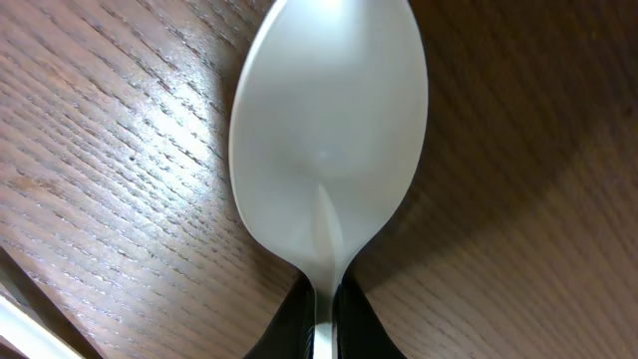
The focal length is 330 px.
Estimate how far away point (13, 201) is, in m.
0.077
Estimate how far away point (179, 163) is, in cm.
7.3
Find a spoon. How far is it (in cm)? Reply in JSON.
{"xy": [331, 105], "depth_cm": 6.4}
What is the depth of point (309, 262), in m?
0.087
